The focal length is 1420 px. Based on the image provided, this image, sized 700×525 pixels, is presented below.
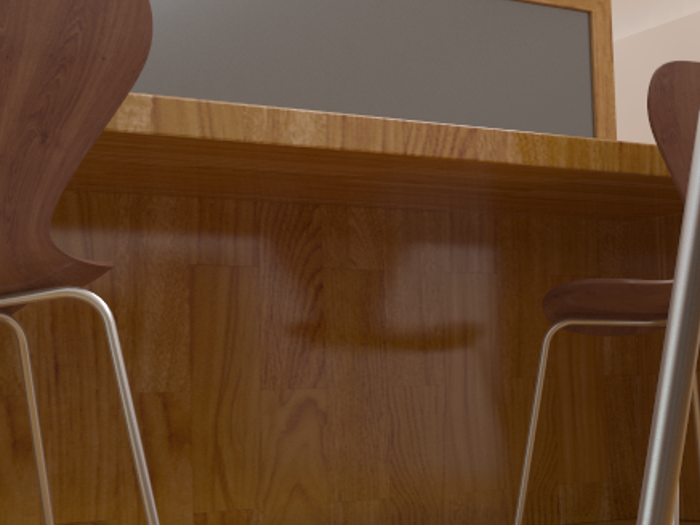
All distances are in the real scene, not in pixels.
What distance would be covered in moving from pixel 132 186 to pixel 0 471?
1.47 feet

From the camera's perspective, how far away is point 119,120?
1.70 m

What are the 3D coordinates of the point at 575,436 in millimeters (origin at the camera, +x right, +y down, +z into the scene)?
(411, 317, 2559)

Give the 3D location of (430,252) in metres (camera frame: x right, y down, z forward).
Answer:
(0.14, -0.02, 2.44)

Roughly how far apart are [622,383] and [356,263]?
1.98 ft

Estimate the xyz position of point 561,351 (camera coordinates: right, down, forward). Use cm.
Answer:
(39, 16, 256)

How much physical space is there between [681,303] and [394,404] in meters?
1.91

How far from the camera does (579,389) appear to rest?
257cm

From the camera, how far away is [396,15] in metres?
2.51

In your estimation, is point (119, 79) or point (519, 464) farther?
point (519, 464)

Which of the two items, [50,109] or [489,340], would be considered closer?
[50,109]

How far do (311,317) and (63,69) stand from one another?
3.05 ft

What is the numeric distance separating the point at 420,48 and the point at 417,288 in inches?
17.3

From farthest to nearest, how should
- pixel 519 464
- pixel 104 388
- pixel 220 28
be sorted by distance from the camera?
pixel 519 464 → pixel 220 28 → pixel 104 388

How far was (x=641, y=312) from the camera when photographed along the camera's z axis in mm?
2121

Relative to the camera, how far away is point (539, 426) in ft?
8.27

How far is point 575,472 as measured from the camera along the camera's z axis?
255cm

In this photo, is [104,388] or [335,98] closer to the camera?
[104,388]

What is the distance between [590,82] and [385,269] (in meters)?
0.63

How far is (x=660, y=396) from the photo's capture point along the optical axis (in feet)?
1.58

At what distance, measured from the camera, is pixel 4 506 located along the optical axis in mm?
2044

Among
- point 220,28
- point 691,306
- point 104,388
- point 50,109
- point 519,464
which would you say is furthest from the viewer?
point 519,464

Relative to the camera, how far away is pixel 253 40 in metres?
2.37
